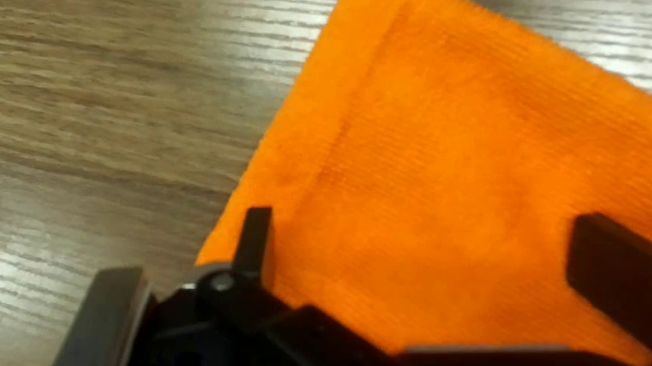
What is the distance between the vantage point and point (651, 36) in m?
0.162

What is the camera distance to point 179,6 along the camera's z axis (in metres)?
0.200

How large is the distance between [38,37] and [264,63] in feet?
0.311

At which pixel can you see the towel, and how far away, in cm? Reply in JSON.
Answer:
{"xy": [439, 143], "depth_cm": 16.4}

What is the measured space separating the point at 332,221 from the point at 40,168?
120 millimetres

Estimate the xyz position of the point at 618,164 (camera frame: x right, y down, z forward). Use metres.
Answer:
(0.080, -0.005, 0.150)

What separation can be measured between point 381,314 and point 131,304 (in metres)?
0.080

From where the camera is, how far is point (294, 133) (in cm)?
17.2

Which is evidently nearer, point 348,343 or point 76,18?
point 348,343

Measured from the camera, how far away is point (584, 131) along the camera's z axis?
0.152 metres

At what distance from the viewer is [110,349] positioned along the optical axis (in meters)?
0.096

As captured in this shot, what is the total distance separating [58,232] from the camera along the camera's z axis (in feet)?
0.685

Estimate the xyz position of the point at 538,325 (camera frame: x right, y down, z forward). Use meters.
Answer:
(0.060, 0.040, 0.156)

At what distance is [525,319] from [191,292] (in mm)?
94

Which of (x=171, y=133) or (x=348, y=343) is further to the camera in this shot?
(x=171, y=133)

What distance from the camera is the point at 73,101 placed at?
209 millimetres

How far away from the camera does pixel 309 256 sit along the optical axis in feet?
0.555

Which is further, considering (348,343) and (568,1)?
(568,1)
